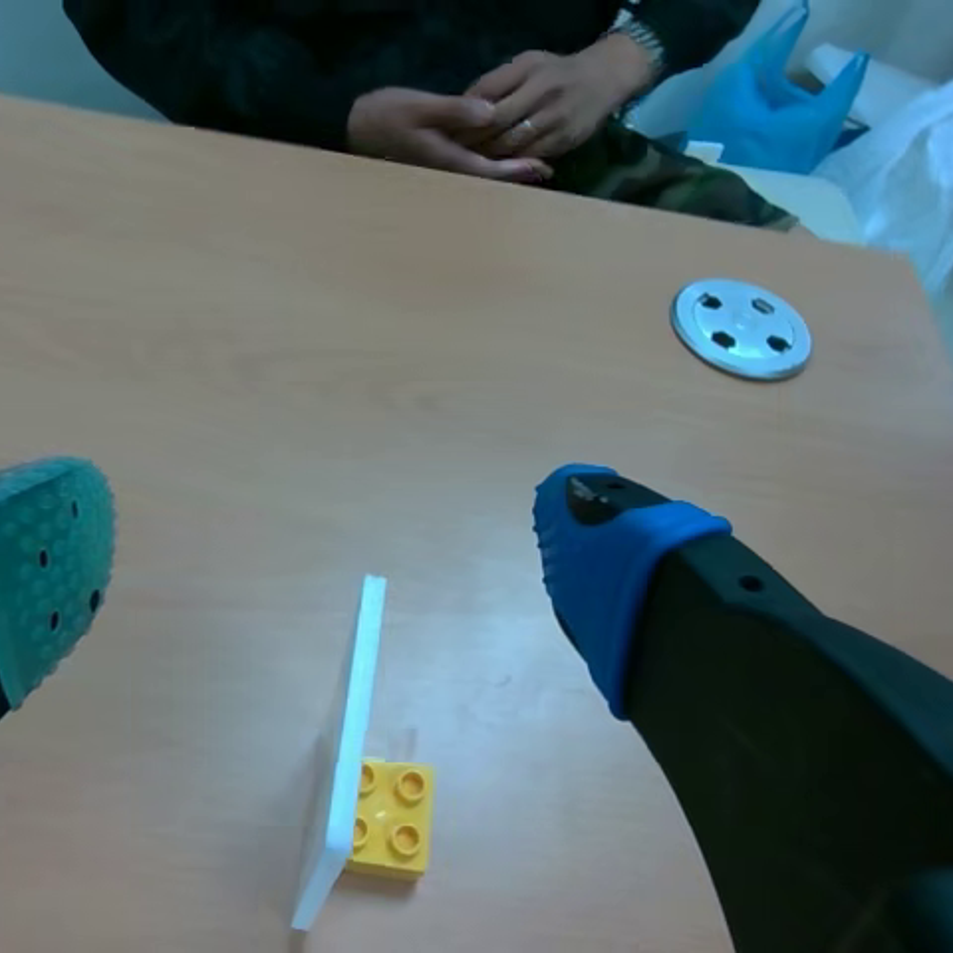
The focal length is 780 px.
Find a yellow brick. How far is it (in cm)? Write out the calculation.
Pixel: (394, 816)
Edge pixels: (386, 877), (402, 763)
Size in pixels = √((402 − 386)² + (877 − 763)²) = 115 px
True size ≈ 3.5 cm
Depth = focal length × true size / size in pixels = 780 × 3.5 / 115 = 23.7 cm
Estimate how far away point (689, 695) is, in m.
0.093
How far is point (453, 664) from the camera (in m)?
0.307
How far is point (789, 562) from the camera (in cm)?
35.7
